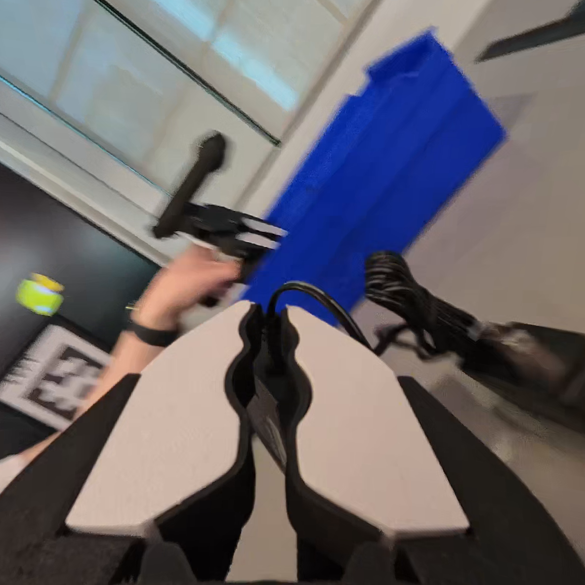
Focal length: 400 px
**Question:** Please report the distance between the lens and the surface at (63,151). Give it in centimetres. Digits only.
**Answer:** 275

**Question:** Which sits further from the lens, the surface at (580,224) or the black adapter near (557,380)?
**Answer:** surface at (580,224)

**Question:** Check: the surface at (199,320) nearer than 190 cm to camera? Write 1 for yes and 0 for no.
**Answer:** 1

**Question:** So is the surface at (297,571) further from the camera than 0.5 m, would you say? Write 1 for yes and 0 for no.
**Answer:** 0

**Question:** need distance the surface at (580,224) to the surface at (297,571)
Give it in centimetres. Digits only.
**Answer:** 26

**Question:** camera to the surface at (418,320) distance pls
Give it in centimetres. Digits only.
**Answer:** 16

